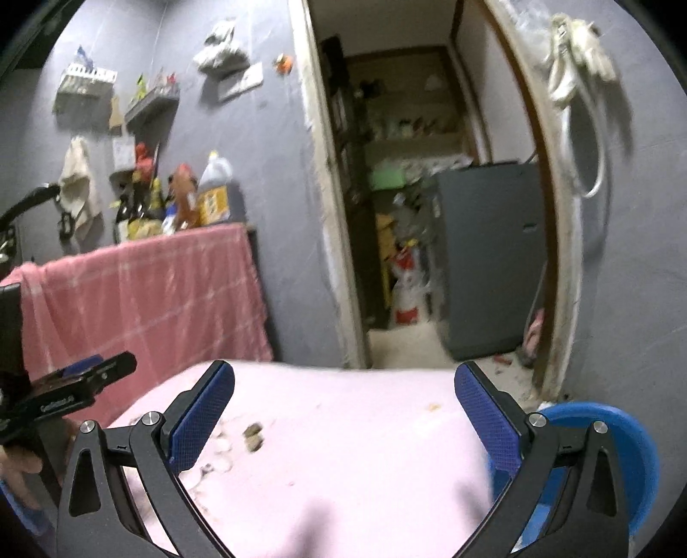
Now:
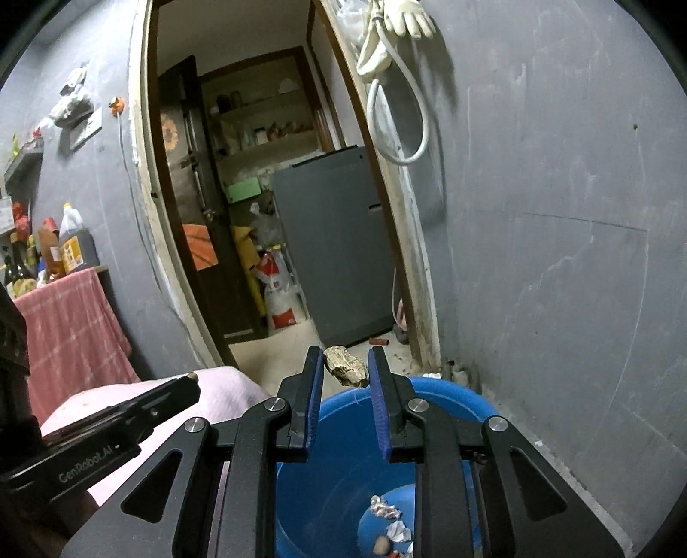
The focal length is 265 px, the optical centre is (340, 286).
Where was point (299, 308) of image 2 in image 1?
[425, 309]
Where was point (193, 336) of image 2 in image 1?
[344, 317]
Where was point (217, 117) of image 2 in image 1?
[362, 101]
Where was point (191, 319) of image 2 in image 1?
[346, 299]
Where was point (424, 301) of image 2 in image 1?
[565, 331]
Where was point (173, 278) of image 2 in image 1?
[338, 255]
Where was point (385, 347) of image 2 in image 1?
[508, 367]
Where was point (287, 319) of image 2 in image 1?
[410, 316]
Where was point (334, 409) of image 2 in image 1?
hidden
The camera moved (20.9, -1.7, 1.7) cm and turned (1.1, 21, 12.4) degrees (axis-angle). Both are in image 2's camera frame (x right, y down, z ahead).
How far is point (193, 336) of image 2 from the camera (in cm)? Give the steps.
In image 1: (344, 317)
Lens distortion: too large to triangulate
Depth ≈ 71.8 cm
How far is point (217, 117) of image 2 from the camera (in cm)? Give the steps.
In image 1: (362, 101)
Lens distortion: too large to triangulate
Depth ≈ 158.3 cm
